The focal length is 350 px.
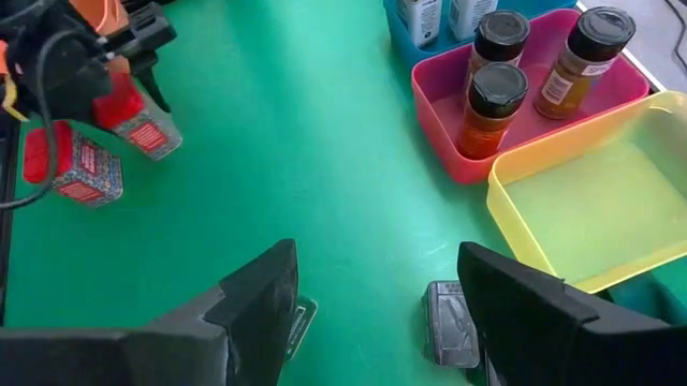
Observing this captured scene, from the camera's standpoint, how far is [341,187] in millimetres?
387

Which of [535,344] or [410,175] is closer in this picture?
[535,344]

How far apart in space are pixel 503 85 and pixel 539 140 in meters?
0.06

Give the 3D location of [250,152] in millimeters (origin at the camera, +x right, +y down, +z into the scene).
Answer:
(-118, -52, 421)

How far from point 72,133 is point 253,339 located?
0.42m

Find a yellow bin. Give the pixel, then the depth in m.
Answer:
(601,193), 0.341 m

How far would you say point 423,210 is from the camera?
36.3 cm

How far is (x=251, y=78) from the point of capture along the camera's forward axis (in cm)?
46.9

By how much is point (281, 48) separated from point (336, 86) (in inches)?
4.30

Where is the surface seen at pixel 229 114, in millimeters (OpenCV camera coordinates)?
(-155, -106, 451)

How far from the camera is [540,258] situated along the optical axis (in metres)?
0.27

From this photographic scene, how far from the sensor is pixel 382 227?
14.25 inches

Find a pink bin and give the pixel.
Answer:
[532, 130]

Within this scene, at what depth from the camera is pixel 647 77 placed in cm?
37.3

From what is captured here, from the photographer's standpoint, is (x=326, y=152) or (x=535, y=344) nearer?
(x=535, y=344)

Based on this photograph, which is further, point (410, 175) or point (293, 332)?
point (410, 175)

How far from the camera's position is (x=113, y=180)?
1.355 feet

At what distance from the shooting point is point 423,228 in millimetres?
356

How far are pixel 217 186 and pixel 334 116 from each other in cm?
16.3
